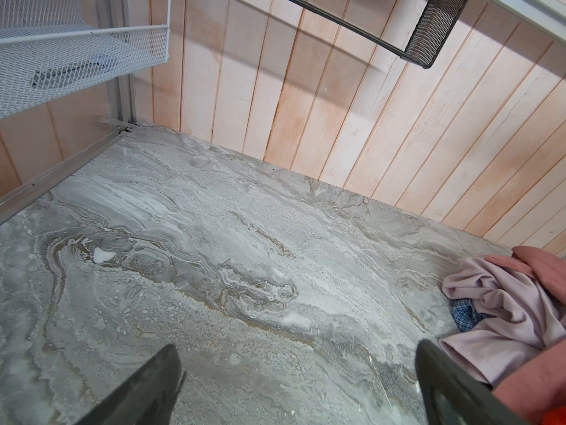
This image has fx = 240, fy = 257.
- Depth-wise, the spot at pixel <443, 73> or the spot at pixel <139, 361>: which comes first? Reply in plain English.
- The spot at pixel <139, 361>.
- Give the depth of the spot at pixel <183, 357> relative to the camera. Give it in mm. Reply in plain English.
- The depth is 222 mm.
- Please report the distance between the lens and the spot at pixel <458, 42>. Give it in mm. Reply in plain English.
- The depth is 402 mm.
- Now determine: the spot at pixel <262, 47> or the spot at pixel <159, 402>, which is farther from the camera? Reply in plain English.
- That would be the spot at pixel <262, 47>.
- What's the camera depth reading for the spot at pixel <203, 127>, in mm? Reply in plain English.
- About 517 mm from the camera.
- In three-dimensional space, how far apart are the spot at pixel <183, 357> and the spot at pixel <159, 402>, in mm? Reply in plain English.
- About 163 mm apart.
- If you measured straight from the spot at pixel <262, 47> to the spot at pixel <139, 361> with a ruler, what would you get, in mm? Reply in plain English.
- Approximately 457 mm.
